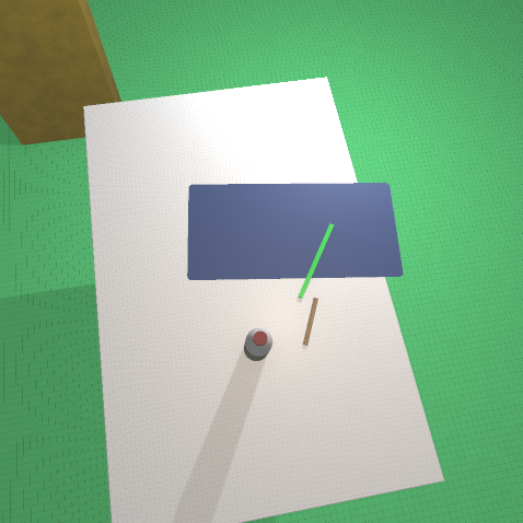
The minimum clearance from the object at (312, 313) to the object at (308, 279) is 0.026 meters.
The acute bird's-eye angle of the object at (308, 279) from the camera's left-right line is 66°.
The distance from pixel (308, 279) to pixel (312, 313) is 0.089 meters.
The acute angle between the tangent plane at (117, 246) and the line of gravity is 90°.
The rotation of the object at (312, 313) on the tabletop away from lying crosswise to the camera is 75°.
